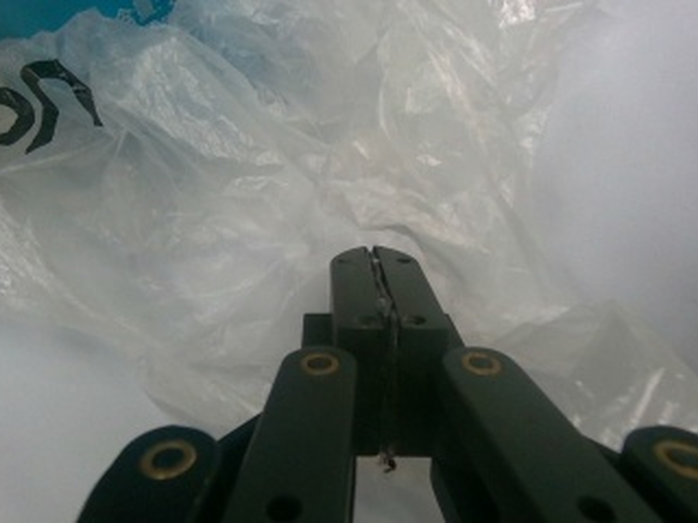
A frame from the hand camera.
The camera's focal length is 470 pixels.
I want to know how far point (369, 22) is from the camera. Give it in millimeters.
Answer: 153 mm, roughly.
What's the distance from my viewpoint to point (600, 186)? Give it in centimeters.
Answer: Approximately 12.9 cm.
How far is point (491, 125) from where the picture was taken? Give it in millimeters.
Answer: The camera is 133 mm from point (491, 125).
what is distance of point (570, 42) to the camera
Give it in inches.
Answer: Roughly 5.9 in from the viewpoint.
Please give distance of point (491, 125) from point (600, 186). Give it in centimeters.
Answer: approx 3.3 cm
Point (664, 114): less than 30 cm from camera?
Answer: yep
